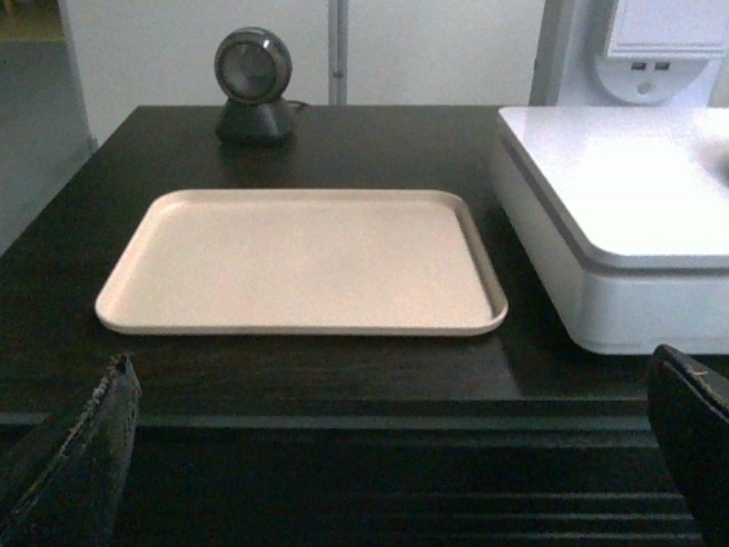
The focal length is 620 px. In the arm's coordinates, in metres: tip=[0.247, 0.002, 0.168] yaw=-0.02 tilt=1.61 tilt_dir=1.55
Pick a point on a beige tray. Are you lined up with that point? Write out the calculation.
Beige tray: at (335, 262)
Spot straight below the gripper: below the image
Gap right in the image: about -0.004 m
Gap up in the image: about 0.373 m
Image right, in the arm's axes = (cos(yaw), sin(yaw)) = (cos(-0.02), sin(-0.02)) = (1.000, -0.020)
Image up, in the arm's axes = (-sin(yaw), cos(yaw)) = (0.020, 1.000)
Move = gap right * image right + gap up * image up = -0.004 * (1.000, -0.020) + 0.373 * (0.020, 1.000) = (0.003, 0.373) m
Goal = tip + move = (0.247, 0.002) + (0.003, 0.373) = (0.250, 0.375) m
Length of the move = sqrt(0.003^2 + 0.373^2) = 0.373 m
Lined up (within 0.02 m)? 0.373 >= 0.02, so no
